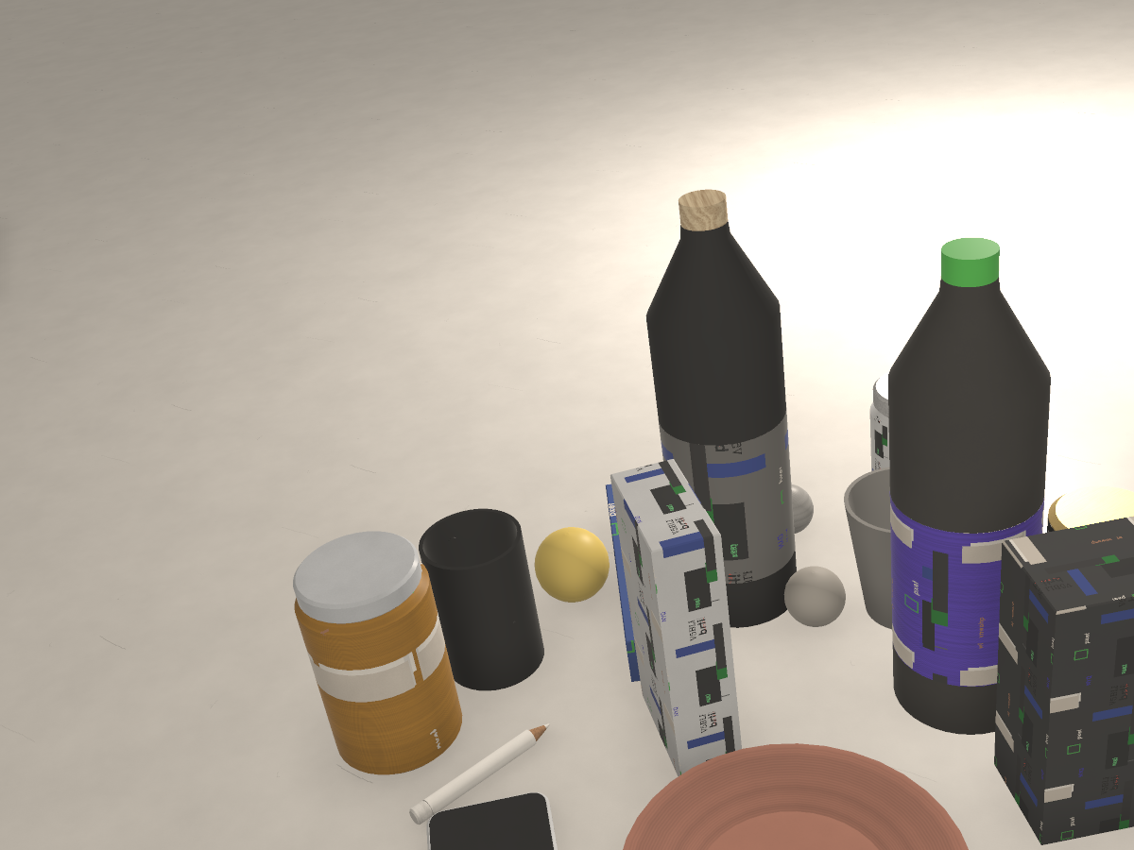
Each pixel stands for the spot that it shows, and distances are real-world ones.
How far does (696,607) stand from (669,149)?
1232 millimetres

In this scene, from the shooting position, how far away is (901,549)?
0.770 meters

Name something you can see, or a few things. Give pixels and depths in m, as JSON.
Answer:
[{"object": "mug", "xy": [484, 598], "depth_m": 0.863}, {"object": "jar", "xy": [377, 652], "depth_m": 0.788}]

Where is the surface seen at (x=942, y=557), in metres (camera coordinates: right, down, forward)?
(0.218, 0.077, 0.744)

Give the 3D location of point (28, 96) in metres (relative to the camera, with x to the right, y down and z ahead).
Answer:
(-1.154, -0.704, 2.752)

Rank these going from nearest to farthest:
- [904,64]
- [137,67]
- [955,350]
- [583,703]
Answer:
[955,350] < [583,703] < [904,64] < [137,67]

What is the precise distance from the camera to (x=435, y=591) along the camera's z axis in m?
0.875

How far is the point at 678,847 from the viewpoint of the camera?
29.46 inches

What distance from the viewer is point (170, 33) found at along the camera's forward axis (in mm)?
3139

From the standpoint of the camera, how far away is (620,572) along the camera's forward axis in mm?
940

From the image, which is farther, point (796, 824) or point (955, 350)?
point (796, 824)

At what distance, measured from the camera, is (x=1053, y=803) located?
0.709m

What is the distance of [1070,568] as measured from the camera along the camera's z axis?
0.669 m

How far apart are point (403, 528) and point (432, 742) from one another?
0.953 ft

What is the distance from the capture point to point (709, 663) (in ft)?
2.491

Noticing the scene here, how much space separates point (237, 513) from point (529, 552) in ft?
0.957

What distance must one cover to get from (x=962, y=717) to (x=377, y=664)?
1.197ft
